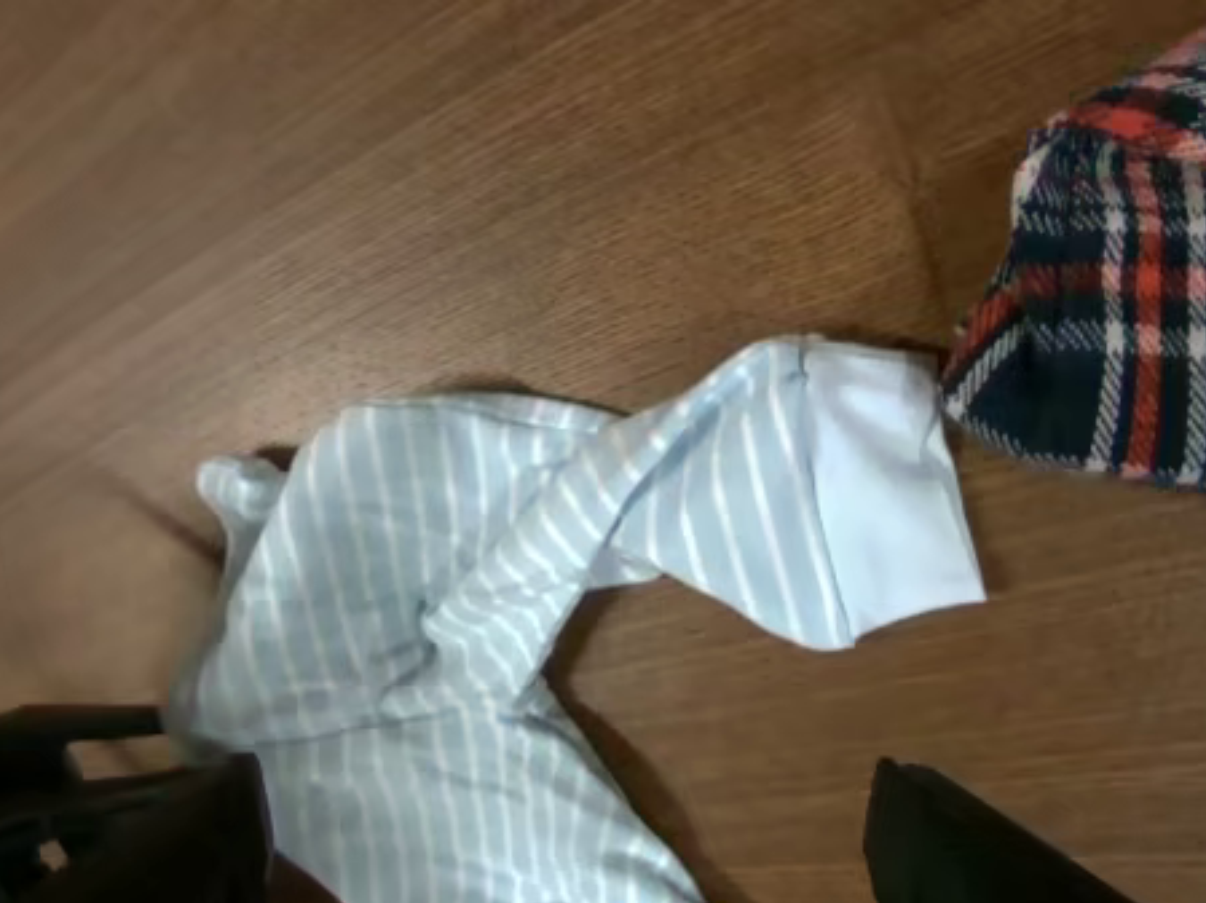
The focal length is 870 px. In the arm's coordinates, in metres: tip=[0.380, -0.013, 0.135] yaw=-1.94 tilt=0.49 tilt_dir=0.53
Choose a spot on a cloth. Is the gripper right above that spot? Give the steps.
Cloth: at (464, 507)
Going straight down, the gripper lands at: (794, 558)
Error right in the picture ≈ -0.098 m
Error up in the picture ≈ 0.004 m
Picture right, in the arm's axes = (cos(yaw), sin(yaw)) = (cos(-1.94), sin(-1.94)) = (-0.361, -0.933)
Picture up, in the arm's axes = (-sin(yaw), cos(yaw)) = (0.933, -0.361)
Move = error right · picture right + error up · picture up = -0.098 · (-0.361, -0.933) + 0.004 · (0.933, -0.361) = (0.039, 0.090) m
Goal = tip + move = (0.380, -0.013) + (0.039, 0.090) = (0.419, 0.077) m
Distance to move = √(0.039² + 0.090²) = 0.098 m
Lined up (within 0.02 m)? 0.098 ≥ 0.02, so no
